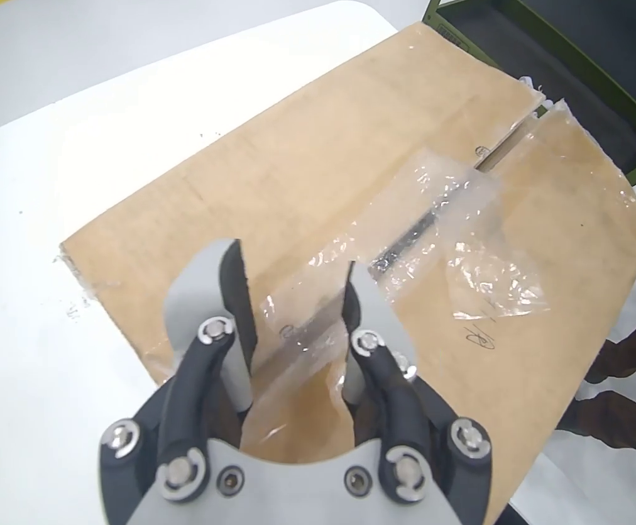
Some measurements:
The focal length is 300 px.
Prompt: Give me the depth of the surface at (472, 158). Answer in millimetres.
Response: 197 millimetres

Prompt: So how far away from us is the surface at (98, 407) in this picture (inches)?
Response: 10 inches

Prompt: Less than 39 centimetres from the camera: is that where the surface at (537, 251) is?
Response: yes

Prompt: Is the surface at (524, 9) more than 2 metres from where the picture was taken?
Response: no

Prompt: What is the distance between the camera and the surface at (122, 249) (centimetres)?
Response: 15 centimetres

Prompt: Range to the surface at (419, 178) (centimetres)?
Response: 19 centimetres

